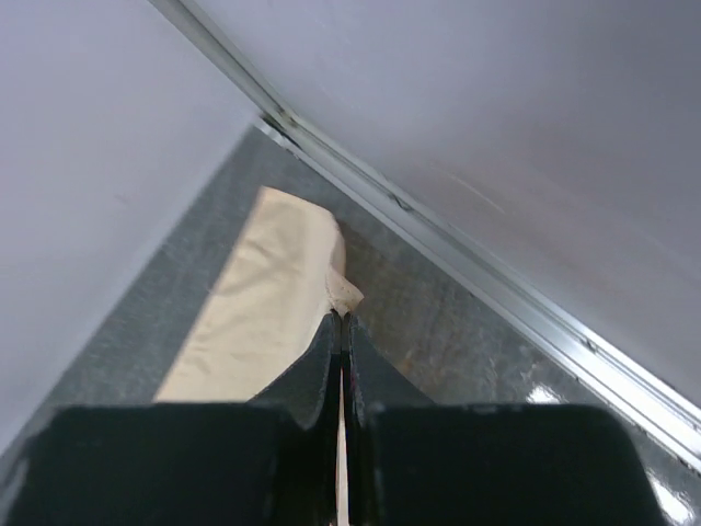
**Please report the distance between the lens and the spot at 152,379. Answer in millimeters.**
about 575 mm

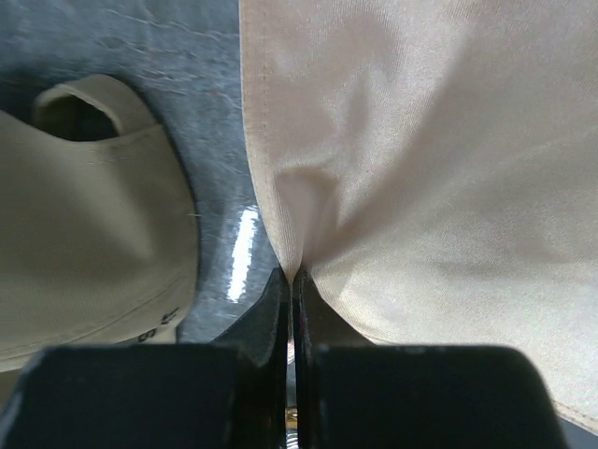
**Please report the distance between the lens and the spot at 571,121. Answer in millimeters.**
about 98 mm

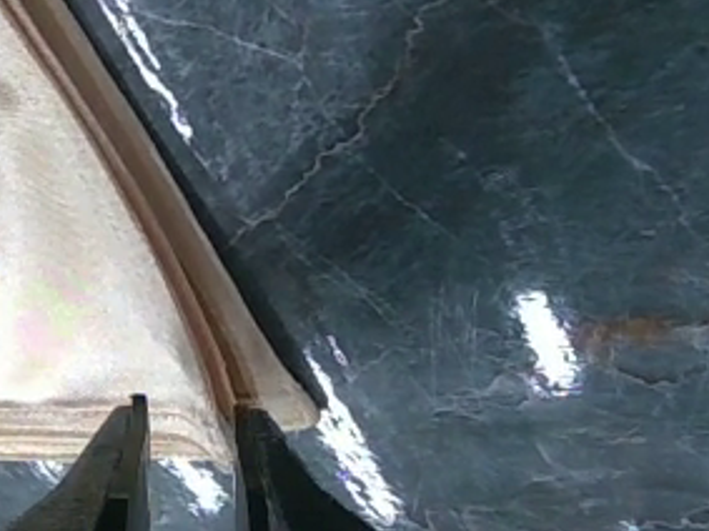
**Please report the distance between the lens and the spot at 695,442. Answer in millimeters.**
about 147 mm

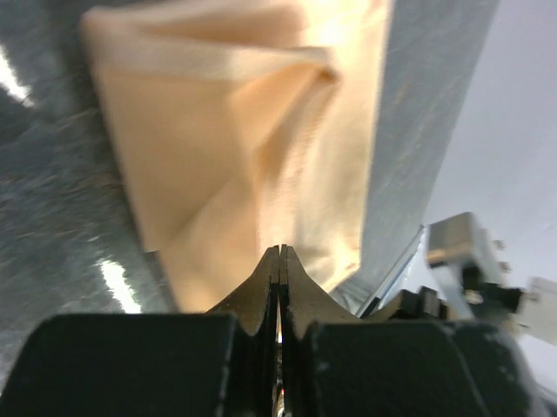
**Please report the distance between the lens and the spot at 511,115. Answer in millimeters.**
about 497 mm

